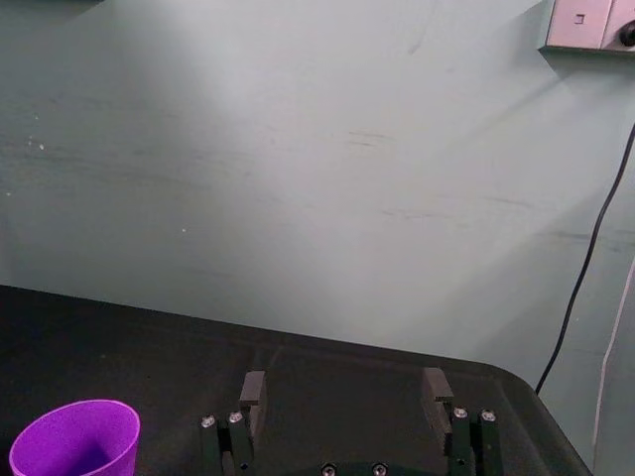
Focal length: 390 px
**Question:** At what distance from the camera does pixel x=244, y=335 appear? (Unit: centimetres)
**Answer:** 51.7 cm

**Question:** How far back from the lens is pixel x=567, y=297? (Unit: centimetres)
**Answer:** 78.8 cm

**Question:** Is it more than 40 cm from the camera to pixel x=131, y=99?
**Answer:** yep

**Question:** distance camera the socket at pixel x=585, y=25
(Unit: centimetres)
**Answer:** 64.3 cm

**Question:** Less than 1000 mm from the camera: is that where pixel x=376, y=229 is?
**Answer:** yep

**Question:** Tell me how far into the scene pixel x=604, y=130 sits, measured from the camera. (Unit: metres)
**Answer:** 0.703 m

